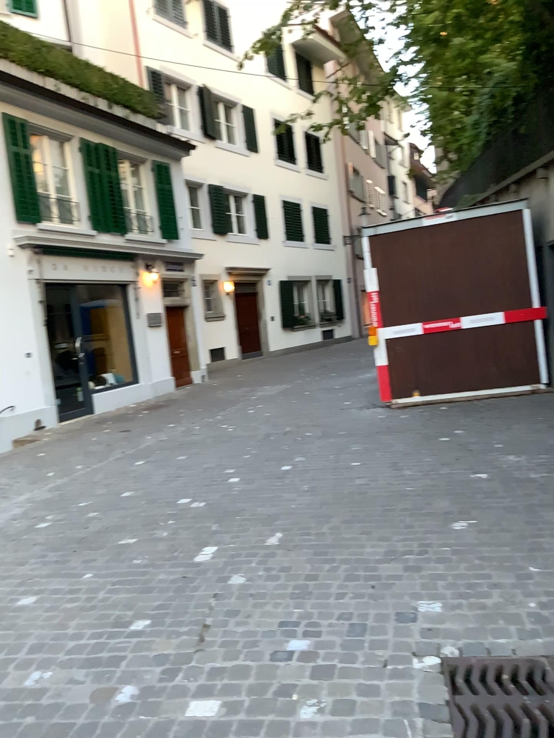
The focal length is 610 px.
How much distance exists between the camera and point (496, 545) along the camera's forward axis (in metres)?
3.33

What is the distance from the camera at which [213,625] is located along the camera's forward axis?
2834 mm

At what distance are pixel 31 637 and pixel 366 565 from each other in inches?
67.3

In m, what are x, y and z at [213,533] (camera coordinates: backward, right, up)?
(-4.12, -0.42, -1.16)

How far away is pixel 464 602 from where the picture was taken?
2779mm

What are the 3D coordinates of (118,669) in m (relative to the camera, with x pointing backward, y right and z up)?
(-2.59, -0.66, -1.30)

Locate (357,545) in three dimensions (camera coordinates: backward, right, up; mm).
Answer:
(-3600, 481, -1078)

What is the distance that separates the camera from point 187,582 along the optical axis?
3.35 metres

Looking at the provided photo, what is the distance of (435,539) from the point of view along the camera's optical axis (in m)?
3.53

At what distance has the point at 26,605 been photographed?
3.31 m

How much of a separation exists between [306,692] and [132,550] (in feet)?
6.52

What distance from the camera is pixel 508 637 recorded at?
2496 mm

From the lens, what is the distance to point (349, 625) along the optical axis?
2.69 meters

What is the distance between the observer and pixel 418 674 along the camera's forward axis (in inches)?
90.4
